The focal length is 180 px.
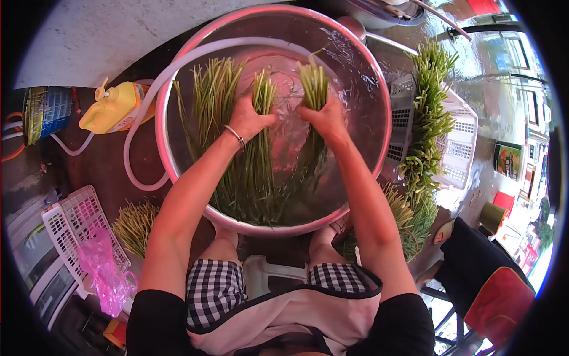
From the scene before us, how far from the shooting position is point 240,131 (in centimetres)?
31.9

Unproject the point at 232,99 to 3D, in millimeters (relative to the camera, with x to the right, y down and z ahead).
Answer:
(-105, -159, 360)

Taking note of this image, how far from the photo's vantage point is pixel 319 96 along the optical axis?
33.5 centimetres

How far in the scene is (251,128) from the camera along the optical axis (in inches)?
12.95

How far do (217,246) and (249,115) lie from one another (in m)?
0.320

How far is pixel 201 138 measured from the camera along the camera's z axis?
1.224 feet

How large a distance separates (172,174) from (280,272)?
1.608 ft

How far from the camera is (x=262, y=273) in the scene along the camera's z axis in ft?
1.911

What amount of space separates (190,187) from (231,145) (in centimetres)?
10.5

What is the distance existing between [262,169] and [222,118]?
5.70 inches

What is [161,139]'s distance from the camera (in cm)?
35.7

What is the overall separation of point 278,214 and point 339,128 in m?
0.249

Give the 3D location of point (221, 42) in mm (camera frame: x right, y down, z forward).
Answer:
(-131, -287, 310)

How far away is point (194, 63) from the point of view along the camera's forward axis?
331 millimetres

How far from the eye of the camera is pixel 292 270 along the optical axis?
0.618 metres

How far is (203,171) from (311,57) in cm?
29.4

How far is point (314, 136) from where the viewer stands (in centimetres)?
38.4

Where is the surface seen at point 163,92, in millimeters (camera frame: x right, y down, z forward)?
(-272, -188, 327)
